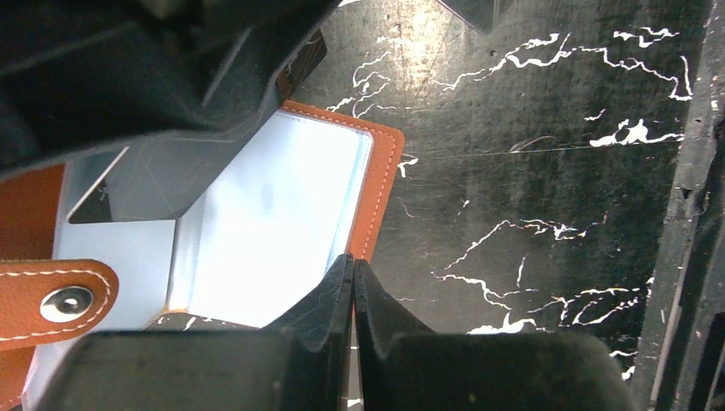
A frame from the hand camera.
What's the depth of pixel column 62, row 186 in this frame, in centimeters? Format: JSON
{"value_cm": 8.4}
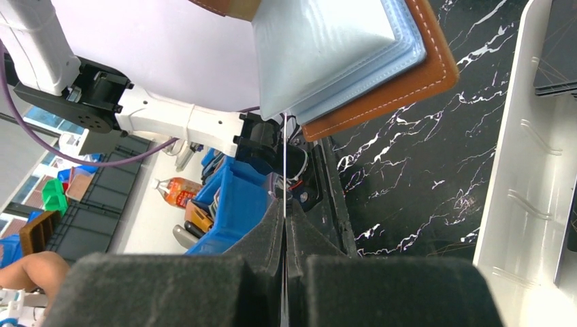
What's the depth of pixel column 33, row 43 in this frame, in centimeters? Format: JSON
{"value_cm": 34.9}
